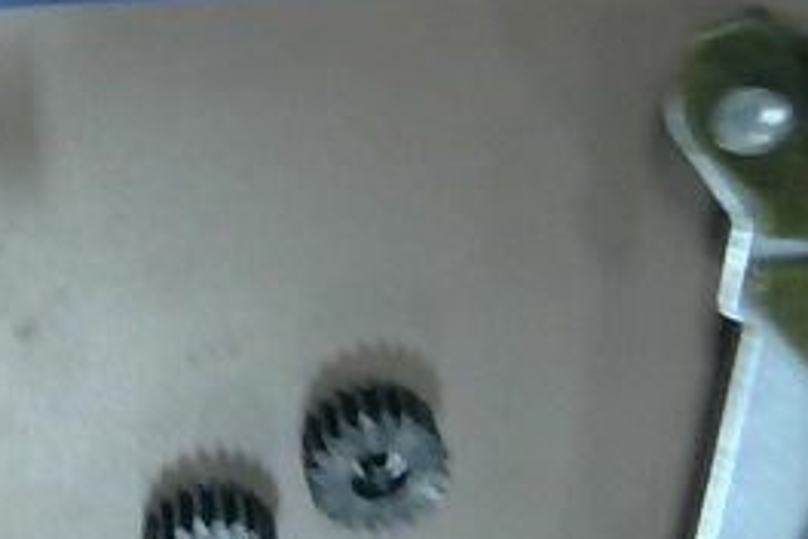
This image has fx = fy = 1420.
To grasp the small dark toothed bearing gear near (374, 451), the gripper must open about 0.02 m.
